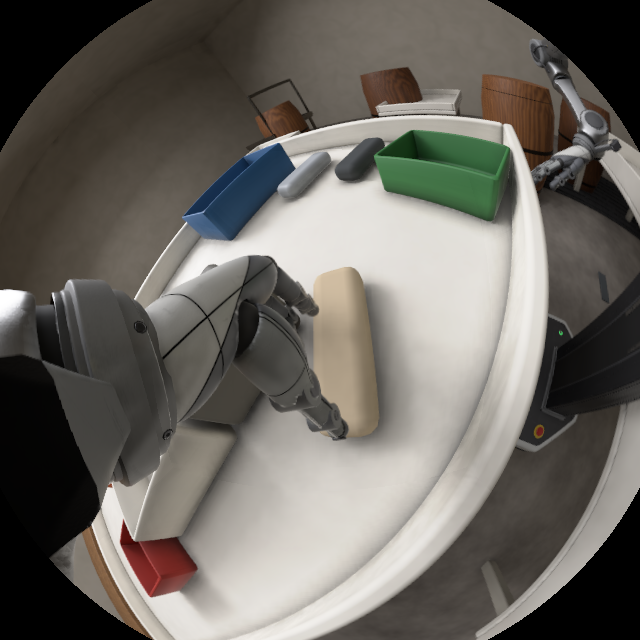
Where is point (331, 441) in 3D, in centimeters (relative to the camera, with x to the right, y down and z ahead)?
(1.4, 14.9, 23.8)

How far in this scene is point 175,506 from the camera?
0.21 meters

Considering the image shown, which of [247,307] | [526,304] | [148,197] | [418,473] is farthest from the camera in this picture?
[148,197]

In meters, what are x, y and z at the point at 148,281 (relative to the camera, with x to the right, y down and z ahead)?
(-0.636, -0.143, 0.624)

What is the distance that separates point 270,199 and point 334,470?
0.70 metres

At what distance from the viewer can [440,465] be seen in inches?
6.84

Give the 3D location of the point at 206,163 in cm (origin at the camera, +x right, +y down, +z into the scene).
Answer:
(-259.9, -358.4, 360.1)

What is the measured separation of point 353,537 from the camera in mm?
165

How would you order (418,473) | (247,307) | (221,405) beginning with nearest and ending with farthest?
(247,307) < (418,473) < (221,405)

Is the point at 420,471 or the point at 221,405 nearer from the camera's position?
the point at 420,471

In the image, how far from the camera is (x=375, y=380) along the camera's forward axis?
0.23 meters

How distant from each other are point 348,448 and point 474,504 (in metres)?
0.16

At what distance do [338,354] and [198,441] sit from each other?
0.22 meters

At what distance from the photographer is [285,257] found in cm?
42.7

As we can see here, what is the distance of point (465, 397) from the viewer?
19.5 cm

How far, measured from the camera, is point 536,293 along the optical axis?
0.13 metres

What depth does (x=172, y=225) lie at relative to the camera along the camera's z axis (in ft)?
12.02

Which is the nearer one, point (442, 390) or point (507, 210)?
point (442, 390)

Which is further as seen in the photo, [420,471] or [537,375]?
[420,471]

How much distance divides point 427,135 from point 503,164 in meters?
0.22

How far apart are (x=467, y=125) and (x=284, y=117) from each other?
2.67 meters

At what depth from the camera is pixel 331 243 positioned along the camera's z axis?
389mm

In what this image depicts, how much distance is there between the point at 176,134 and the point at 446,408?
5.77 m
